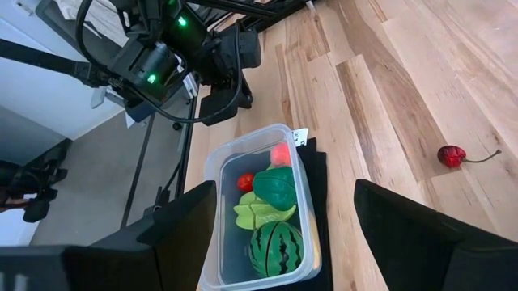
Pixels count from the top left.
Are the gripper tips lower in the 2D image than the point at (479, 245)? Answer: No.
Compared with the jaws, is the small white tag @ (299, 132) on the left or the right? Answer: Right.
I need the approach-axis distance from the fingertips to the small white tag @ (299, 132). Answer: 27.9 centimeters.
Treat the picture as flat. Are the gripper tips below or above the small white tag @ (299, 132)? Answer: Below.
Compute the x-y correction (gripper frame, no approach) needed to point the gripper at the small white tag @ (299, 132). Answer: 4.1 centimeters right, 6.4 centimeters down.
